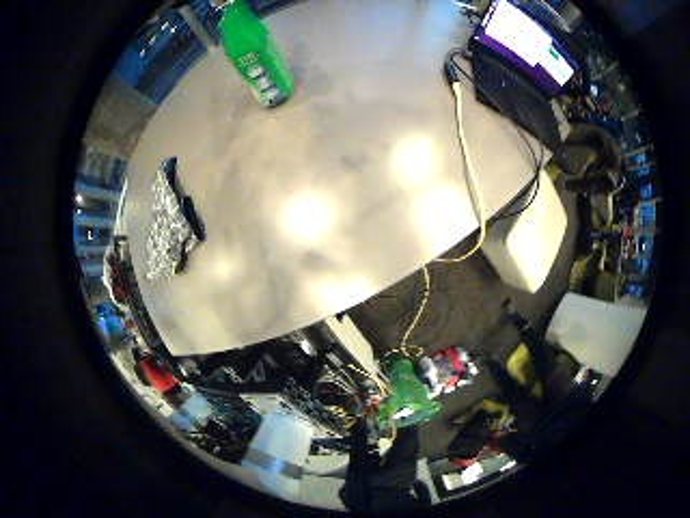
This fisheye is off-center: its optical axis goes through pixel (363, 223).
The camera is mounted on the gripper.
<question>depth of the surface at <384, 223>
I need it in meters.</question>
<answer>0.229</answer>
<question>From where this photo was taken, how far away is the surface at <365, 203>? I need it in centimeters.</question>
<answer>22.9</answer>
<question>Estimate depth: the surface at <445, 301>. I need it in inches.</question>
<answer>35.6</answer>
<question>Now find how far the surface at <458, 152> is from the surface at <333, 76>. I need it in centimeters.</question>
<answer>26.7</answer>
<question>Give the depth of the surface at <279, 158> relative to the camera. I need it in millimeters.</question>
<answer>228</answer>
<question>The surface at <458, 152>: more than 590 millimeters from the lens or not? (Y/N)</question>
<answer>N</answer>
